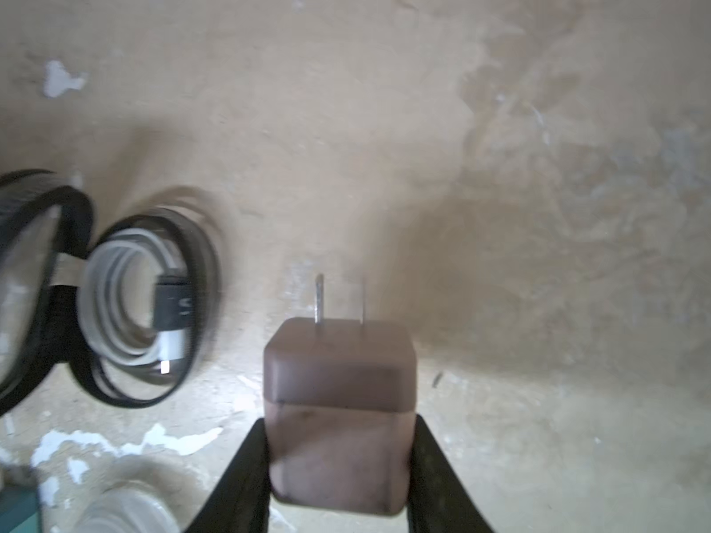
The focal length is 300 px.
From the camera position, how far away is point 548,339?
0.140 metres

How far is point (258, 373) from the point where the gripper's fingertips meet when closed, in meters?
0.077

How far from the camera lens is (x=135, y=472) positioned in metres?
0.169

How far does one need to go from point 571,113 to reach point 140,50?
223 mm

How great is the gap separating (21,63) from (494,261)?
299mm

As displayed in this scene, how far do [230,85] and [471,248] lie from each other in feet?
0.479

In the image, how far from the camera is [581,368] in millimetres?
139

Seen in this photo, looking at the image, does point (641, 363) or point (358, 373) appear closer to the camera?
point (358, 373)

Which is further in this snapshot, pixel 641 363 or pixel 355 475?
pixel 641 363

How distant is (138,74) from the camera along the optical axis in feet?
0.528

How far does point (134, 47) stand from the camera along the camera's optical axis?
0.161m

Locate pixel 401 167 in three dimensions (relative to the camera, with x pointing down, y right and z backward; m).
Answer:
(-0.044, 0.021, -0.145)

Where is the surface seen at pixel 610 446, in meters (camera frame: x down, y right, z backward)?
(0.073, 0.109, -0.138)

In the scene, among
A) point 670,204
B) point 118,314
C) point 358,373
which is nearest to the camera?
point 358,373

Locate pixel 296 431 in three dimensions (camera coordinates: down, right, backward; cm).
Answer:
(4.0, -1.6, -7.8)

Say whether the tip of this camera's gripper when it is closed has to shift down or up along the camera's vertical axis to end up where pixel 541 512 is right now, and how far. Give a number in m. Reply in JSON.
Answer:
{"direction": "down", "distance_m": 0.053}

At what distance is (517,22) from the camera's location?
0.451 ft

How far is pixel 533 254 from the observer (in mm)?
140

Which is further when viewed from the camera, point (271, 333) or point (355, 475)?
point (271, 333)

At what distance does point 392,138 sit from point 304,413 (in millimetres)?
119

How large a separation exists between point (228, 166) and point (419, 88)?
0.338 feet

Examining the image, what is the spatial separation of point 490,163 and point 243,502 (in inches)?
5.79

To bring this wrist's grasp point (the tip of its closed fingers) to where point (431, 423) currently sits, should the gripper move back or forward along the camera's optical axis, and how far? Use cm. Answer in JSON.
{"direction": "forward", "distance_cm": 5.2}

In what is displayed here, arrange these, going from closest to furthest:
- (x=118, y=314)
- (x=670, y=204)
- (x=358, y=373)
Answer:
(x=358, y=373) → (x=670, y=204) → (x=118, y=314)

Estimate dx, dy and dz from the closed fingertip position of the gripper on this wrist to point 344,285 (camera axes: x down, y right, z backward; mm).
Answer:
(-42, 1, -55)

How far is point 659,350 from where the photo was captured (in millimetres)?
135

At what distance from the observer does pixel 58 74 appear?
0.168m
